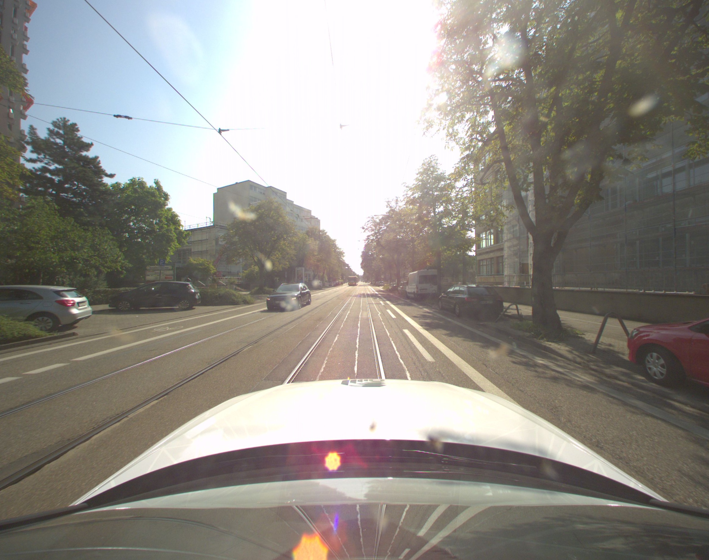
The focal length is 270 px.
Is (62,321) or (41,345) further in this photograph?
(62,321)

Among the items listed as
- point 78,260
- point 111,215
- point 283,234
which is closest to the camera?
point 78,260

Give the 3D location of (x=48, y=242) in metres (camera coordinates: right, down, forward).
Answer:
(-15.68, -1.80, 13.36)

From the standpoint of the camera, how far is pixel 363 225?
39.4m

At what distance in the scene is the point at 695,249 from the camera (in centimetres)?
1330

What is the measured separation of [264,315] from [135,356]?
6571mm

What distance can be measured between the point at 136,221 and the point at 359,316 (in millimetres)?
32027

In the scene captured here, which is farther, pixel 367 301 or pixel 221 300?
pixel 367 301

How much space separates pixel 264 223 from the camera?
32940 mm

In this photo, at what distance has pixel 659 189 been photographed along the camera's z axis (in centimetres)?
1481

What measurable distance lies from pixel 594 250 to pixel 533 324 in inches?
782

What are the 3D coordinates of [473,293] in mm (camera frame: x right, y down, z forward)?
(4842, 629, 11319)

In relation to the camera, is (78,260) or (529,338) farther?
(78,260)

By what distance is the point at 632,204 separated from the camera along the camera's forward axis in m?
16.4

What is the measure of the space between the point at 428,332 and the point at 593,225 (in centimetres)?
1951

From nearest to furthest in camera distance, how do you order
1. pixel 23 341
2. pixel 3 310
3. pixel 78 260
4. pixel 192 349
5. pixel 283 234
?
pixel 192 349, pixel 23 341, pixel 3 310, pixel 78 260, pixel 283 234

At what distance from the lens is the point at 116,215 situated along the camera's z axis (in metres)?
25.0

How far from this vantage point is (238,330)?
8284 mm

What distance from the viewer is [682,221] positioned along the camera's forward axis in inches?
545

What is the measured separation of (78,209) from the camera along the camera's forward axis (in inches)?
769

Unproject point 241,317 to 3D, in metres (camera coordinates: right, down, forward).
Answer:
(-5.11, 1.68, 11.50)

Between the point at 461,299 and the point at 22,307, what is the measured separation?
14.8 meters

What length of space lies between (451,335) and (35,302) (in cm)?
1240
